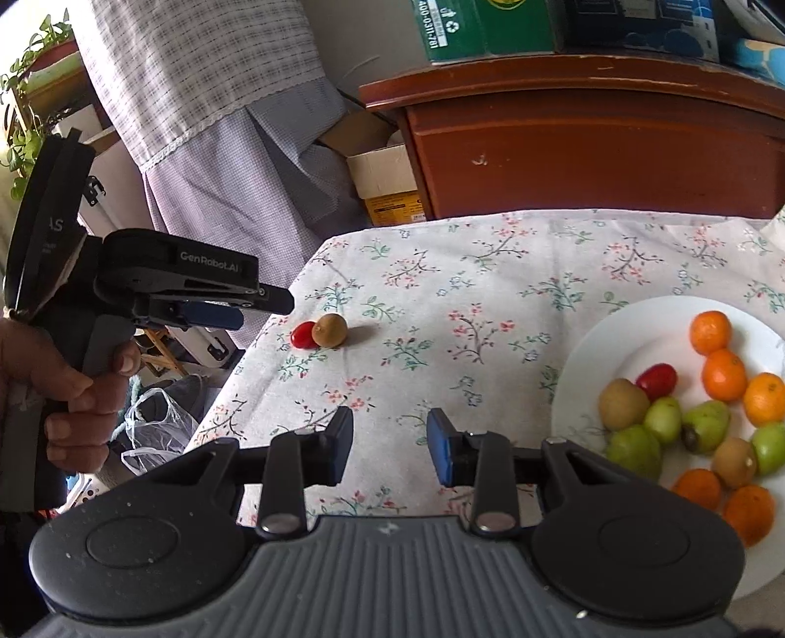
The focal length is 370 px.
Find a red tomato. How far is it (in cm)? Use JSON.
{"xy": [658, 382], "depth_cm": 16.2}
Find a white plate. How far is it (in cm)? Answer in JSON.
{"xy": [647, 333], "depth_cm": 19.9}
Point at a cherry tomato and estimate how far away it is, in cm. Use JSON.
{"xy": [300, 337], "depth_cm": 29.9}
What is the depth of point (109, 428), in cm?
15.6
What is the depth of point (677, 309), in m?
0.20
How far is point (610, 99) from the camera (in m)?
0.22
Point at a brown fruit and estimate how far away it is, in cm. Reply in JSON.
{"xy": [331, 331], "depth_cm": 28.5}
